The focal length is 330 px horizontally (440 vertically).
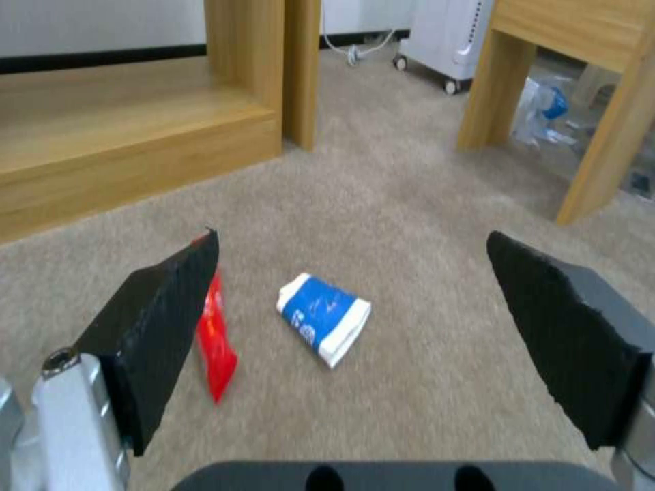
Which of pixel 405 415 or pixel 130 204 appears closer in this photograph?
pixel 405 415

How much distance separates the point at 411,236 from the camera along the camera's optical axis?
0.651m

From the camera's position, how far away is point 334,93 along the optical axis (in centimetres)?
113.9

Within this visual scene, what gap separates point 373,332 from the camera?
486 mm

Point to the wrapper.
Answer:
(217, 341)

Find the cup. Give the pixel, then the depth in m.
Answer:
(325, 316), 0.473 m

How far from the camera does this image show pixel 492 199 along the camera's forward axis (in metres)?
0.779

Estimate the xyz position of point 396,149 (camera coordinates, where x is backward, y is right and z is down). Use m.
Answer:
(-0.899, 0.190, -0.197)

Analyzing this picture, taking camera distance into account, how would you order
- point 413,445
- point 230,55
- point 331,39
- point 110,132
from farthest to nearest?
point 331,39 > point 230,55 > point 110,132 > point 413,445

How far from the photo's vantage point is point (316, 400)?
409 mm

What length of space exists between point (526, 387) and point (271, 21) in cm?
67.5

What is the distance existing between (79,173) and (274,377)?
0.441 metres

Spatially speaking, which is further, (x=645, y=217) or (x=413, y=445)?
(x=645, y=217)

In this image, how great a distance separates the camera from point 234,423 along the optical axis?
14.96 inches

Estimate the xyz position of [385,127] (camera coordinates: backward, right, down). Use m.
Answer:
(-0.989, 0.174, -0.266)

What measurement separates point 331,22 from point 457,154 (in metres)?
0.878

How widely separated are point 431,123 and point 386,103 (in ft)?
0.537

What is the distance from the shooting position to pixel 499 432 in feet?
1.332

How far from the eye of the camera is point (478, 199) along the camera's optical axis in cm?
77.1
